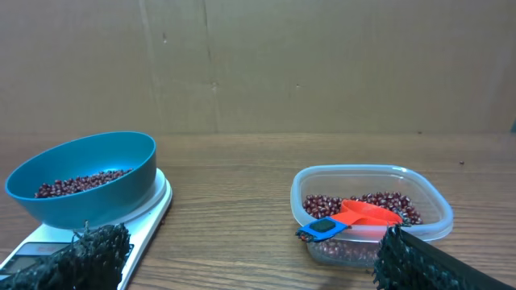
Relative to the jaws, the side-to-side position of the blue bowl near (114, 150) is twenty-three centimetres left.
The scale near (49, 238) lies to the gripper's left.
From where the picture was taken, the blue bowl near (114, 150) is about forty-one centimetres away.
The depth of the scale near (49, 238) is thirty-two centimetres.
